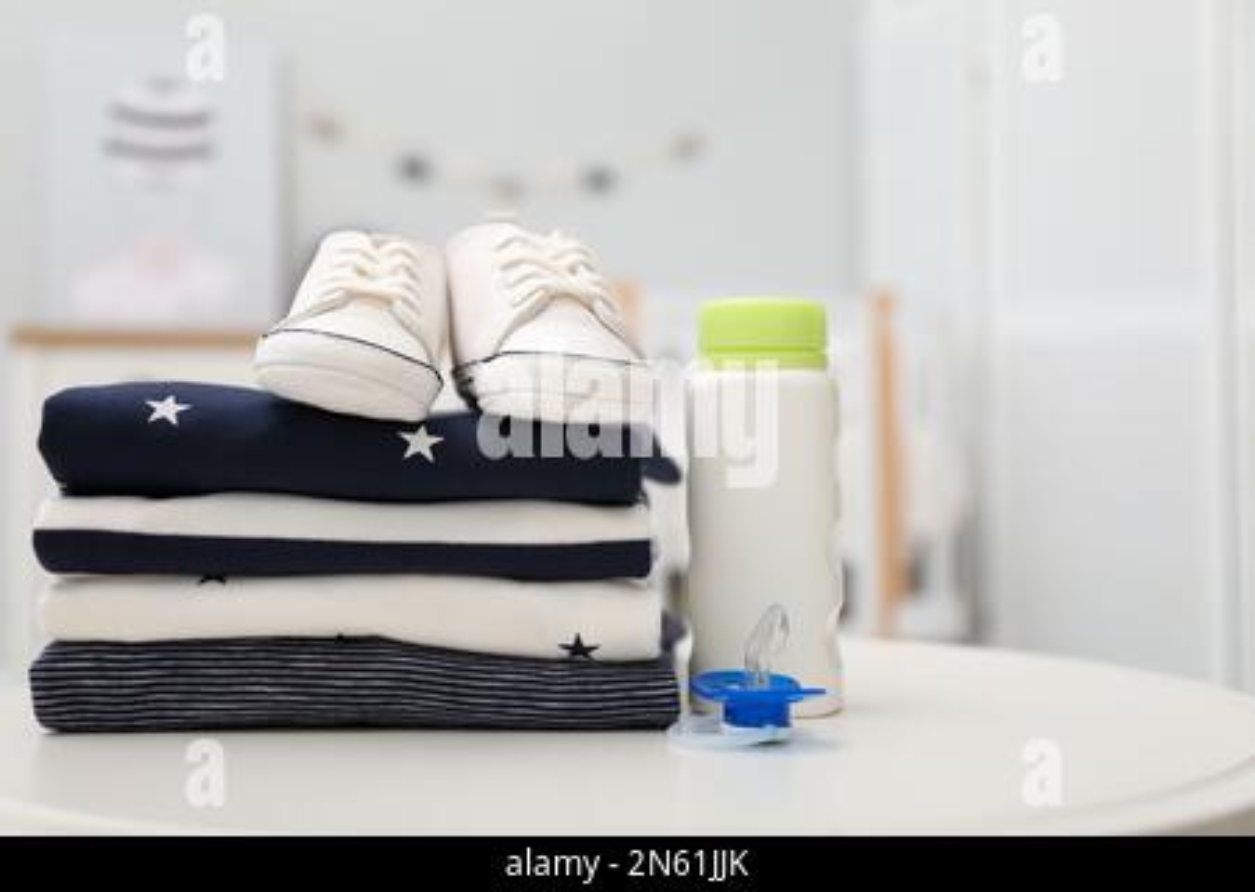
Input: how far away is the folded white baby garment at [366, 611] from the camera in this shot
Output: Roughly 74 cm.
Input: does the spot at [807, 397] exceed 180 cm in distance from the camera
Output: No.
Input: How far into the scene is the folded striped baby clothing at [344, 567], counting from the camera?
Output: Roughly 74 cm.
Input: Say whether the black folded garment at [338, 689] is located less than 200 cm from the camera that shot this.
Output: Yes.
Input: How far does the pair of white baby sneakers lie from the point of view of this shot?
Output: Roughly 78 cm.
